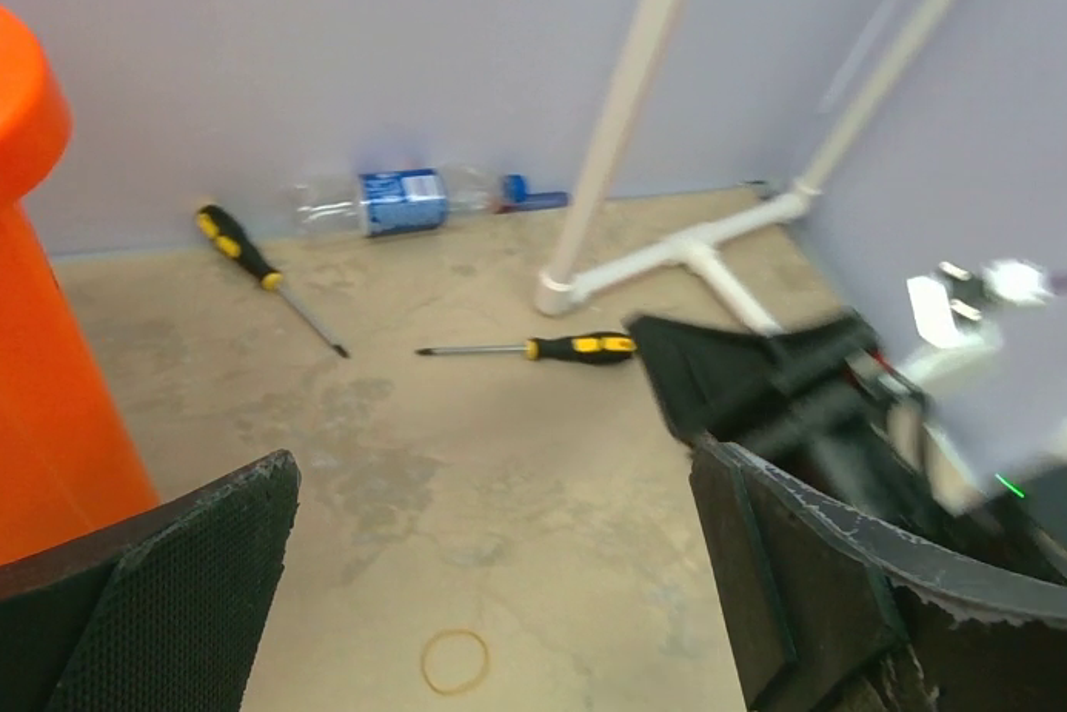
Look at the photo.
Q: Is the bottle small enough across to fit a 90 millimeters opening? True or false?
A: True.
Q: real length of the bottle?
A: Roughly 228 millimeters.
Q: From this vantage point, how far off is the bin?
A: Roughly 232 millimeters.
